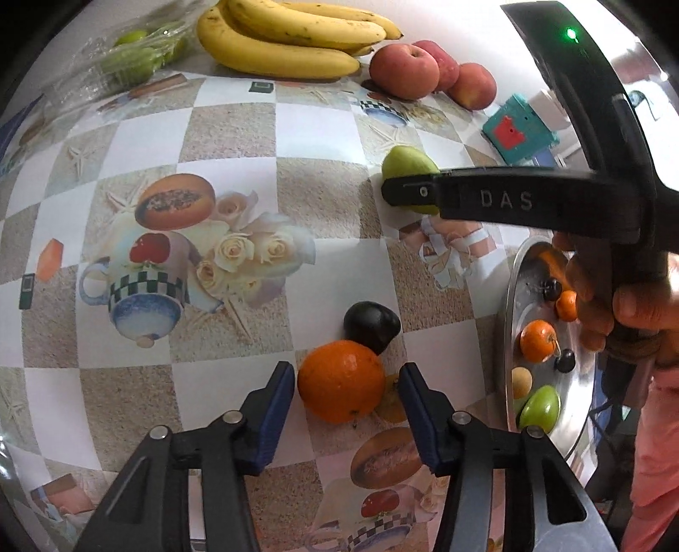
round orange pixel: (342,380)
